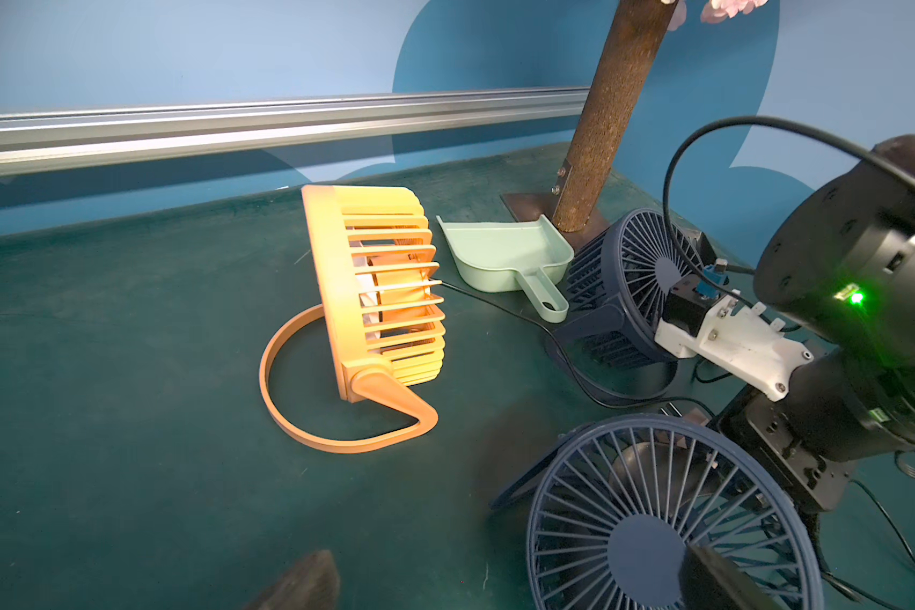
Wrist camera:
Q1. gripper to the orange desk fan located at (373, 251): go left or go right?
A1. left

Q2. In the wrist-mounted camera's picture, how far above or below the tool's aim does the orange desk fan located at (373, 251) appear in cm? Leave out the unit. Count up as positive.
A2. 3.8

